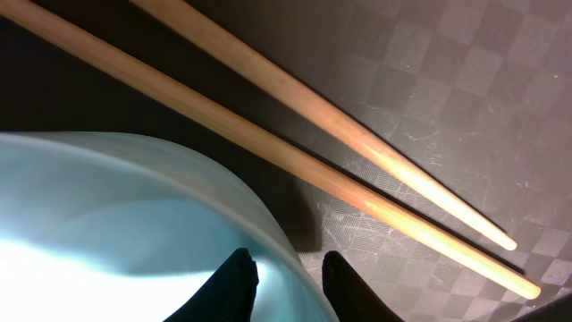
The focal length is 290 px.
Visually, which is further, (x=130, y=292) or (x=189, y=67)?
(x=130, y=292)

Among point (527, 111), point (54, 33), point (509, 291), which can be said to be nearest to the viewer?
point (54, 33)

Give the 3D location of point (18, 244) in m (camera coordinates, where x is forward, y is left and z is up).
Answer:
(0.092, 0.086, -0.026)

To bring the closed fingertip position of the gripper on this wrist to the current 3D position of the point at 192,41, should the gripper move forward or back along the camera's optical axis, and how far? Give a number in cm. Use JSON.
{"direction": "back", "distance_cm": 1.8}

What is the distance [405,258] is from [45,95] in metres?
0.130

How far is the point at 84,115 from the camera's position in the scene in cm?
8.3

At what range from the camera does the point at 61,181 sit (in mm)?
86

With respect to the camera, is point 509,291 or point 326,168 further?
point 509,291

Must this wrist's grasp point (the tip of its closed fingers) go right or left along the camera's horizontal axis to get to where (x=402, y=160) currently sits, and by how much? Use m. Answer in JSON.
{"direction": "right", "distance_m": 0.039}

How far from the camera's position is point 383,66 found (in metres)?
0.087

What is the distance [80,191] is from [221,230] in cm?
4.4

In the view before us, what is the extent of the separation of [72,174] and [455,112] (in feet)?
0.395

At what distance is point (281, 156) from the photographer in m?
0.090

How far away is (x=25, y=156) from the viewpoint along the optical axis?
0.082m

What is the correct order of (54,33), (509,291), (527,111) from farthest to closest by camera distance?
(509,291) → (527,111) → (54,33)

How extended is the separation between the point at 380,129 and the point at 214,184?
5.5 centimetres

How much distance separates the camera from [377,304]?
60 mm

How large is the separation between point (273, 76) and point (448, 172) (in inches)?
2.72

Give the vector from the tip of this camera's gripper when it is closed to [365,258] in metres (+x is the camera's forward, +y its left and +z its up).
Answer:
(0.015, -0.031, -0.003)

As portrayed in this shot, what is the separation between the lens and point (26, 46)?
7.6 centimetres

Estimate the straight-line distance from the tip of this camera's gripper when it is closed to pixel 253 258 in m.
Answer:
0.011

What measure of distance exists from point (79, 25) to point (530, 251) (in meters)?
0.175

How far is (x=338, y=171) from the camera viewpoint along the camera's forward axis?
9.6cm

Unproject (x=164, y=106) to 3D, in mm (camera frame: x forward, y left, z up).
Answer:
(84, 36, 16)

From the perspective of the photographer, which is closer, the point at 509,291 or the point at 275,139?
the point at 275,139

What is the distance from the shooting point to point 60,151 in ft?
0.267

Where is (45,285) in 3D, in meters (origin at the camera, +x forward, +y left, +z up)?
(0.098, 0.083, -0.042)
